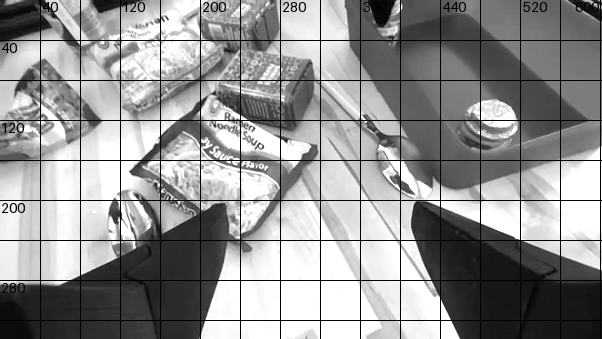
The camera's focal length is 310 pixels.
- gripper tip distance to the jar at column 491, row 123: 18.5cm
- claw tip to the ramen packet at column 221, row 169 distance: 16.8cm
